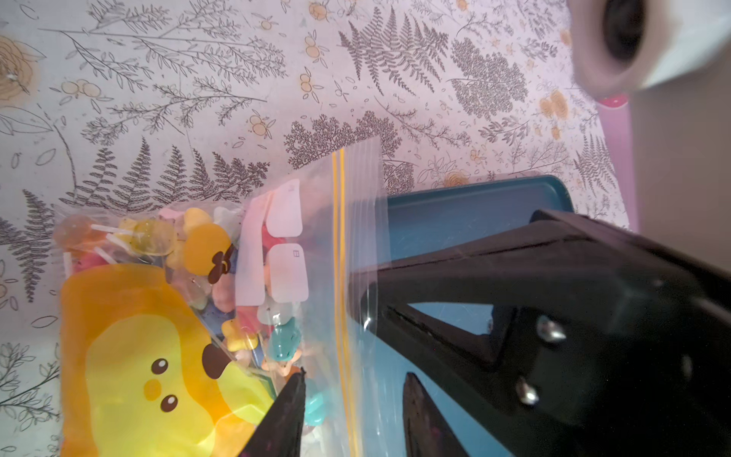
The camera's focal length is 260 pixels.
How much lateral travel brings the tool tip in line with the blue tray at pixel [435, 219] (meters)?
0.080 m to the right
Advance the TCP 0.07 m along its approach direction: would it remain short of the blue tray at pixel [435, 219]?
Yes
